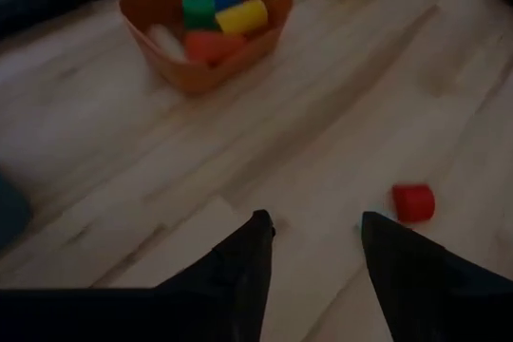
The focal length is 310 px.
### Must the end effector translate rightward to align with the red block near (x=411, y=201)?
Yes

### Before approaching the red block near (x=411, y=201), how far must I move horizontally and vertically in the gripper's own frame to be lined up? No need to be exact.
Move 0.10 metres right and 0.07 metres down.

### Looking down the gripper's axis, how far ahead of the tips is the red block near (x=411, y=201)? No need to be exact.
0.17 metres from the fingertips.

